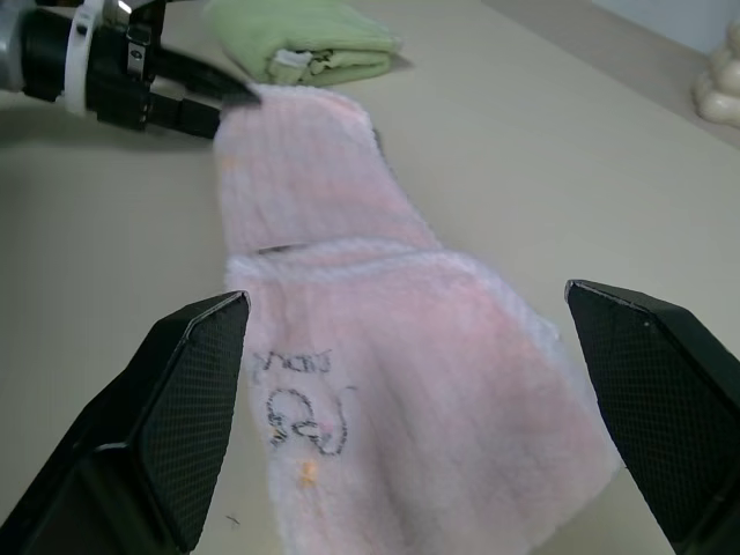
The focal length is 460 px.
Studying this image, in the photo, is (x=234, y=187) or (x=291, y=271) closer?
(x=291, y=271)

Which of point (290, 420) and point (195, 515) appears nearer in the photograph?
point (195, 515)

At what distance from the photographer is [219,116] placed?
13.15 inches

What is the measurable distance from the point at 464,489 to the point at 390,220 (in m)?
0.165

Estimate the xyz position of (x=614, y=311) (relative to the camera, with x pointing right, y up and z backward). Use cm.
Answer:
(4.7, -0.7, -8.5)

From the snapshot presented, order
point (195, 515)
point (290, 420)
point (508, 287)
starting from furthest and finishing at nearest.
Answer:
point (508, 287) > point (290, 420) > point (195, 515)

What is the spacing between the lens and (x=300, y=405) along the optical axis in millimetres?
184

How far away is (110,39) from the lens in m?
0.275

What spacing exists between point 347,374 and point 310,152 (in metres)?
0.188

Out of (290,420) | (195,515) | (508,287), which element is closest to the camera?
(195,515)

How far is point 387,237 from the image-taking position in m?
0.267

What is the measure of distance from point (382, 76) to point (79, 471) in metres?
0.450

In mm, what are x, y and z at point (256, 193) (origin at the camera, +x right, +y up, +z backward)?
(-69, 53, -291)

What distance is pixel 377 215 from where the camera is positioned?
0.943 feet

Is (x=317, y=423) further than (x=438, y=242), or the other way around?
(x=438, y=242)

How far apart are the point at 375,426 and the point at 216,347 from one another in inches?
4.49

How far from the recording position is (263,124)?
13.64 inches

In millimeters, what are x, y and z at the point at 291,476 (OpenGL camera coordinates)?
(-27, -73, -167)

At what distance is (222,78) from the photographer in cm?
33.1

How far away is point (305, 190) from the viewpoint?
0.298 metres

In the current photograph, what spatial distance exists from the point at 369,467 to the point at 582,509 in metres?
0.078

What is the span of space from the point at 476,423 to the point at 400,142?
0.237 meters

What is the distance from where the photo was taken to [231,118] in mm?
343
